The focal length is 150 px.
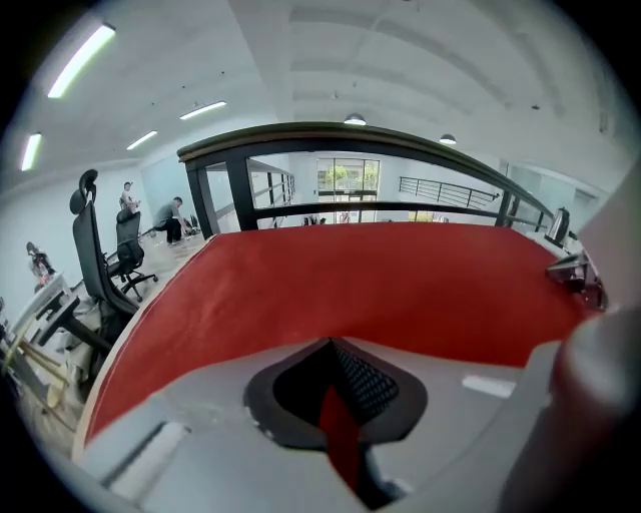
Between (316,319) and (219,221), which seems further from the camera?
(219,221)

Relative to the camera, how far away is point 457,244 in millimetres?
287

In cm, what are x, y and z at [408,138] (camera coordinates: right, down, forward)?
(25.2, -37.9, 35.5)

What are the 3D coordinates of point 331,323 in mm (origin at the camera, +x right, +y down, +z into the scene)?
(5, 58, 139)

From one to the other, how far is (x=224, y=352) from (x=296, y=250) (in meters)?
0.187

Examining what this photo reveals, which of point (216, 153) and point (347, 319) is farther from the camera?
point (216, 153)

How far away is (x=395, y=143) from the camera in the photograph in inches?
14.22

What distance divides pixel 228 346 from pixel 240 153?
17.75 inches

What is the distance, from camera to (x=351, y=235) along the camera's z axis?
0.316 m

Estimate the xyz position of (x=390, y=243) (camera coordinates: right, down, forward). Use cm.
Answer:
(12.6, -3.5, 28.3)

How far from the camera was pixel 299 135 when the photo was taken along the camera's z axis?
12.76 inches

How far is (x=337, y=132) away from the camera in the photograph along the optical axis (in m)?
0.331

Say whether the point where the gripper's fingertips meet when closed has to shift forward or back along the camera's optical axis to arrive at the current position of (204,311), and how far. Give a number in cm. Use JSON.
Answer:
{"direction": "forward", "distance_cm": 3.3}

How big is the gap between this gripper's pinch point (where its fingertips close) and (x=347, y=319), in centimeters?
3.4

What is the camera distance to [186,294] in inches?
6.47

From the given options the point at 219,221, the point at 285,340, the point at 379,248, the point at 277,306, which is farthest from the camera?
the point at 219,221

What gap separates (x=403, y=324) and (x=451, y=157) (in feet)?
2.093

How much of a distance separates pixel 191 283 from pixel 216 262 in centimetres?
6.0

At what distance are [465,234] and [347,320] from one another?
1.513 ft

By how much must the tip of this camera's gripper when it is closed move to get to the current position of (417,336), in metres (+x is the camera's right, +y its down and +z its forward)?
(0.076, 0.015, 0.010)

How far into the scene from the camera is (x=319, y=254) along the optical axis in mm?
247

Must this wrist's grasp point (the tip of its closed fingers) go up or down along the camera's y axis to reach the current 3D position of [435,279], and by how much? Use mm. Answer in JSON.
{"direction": "up", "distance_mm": 29}

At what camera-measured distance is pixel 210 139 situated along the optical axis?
0.283 meters

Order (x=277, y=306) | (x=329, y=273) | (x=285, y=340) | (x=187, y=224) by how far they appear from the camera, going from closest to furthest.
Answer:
(x=285, y=340) < (x=277, y=306) < (x=329, y=273) < (x=187, y=224)

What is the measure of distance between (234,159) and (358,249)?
41.2cm

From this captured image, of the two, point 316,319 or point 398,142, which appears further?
point 398,142

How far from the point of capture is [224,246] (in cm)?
28.7
